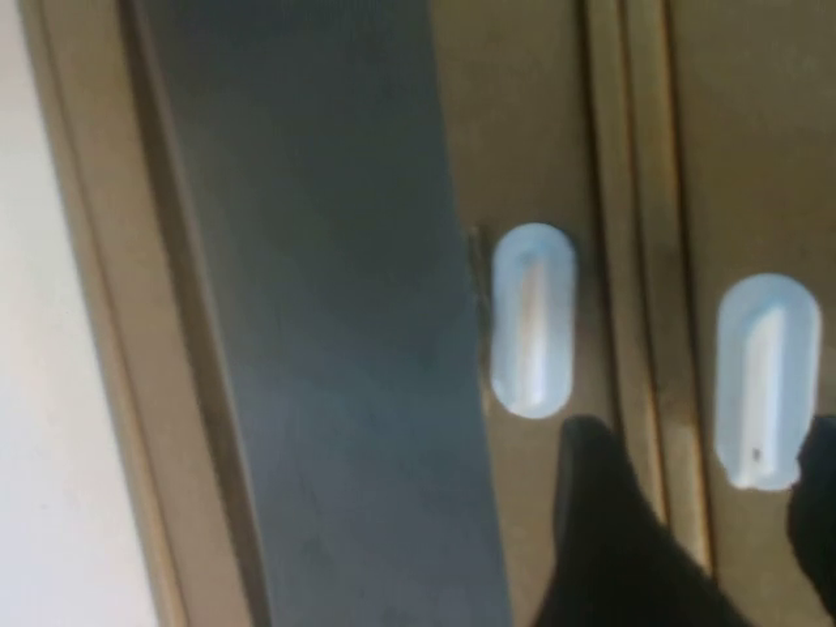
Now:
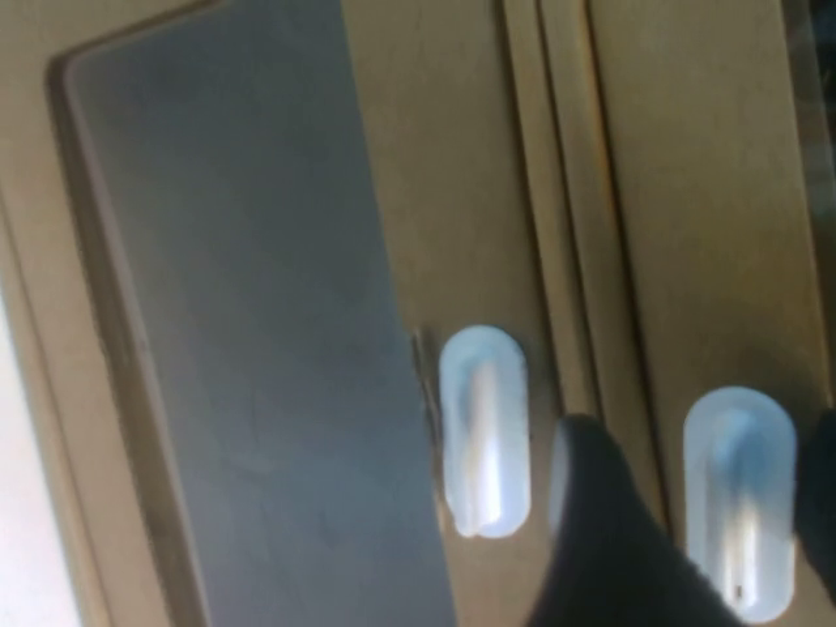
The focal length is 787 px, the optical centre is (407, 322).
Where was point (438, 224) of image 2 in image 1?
[490, 132]
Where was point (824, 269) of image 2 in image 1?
out of view
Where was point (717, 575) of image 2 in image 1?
[733, 448]
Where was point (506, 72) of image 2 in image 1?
out of view
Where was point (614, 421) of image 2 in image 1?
[645, 315]
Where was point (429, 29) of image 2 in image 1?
out of view
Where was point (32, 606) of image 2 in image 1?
[79, 496]
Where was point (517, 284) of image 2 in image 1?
[562, 189]
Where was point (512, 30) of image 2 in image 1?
out of view
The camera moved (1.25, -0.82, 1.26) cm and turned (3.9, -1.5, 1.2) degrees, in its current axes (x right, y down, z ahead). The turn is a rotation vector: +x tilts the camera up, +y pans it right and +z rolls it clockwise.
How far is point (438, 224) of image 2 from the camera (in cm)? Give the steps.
Match in image 1: (490, 132)
Lens distortion: small
With the camera's turn undone = (490, 132) rotated by (-3.9, 1.5, -1.2) degrees = (506, 185)
Shift in x = 506 - 438 = 68 px
Pixels from centre = 506 - 407 = 99 px
Depth = (focal length · move right - pixels from centre · move ahead) / shift = (787 · 1.25 - 99 · 1.26) / 68 = (983.75 - 124.74) / 68 = 859.01 / 68 = 12.6 cm
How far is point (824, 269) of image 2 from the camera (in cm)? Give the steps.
Match in image 1: out of view, so can't triangulate
Depth by eye ≈ 10.9 cm
